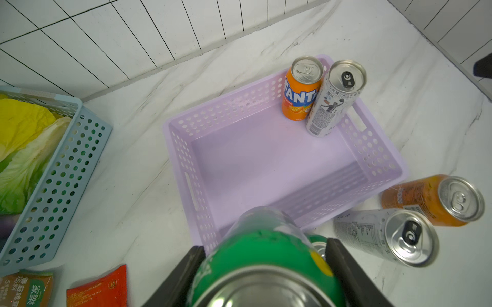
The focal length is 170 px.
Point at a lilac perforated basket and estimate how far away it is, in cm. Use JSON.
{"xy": [253, 164], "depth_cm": 35.3}
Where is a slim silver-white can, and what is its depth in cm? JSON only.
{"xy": [332, 101], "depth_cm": 25.4}
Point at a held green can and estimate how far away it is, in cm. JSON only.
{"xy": [262, 268], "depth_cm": 5.9}
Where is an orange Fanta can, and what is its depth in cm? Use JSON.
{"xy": [300, 92], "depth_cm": 28.8}
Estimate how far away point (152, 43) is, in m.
0.42
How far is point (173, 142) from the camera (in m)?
0.29
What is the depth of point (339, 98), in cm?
24.2
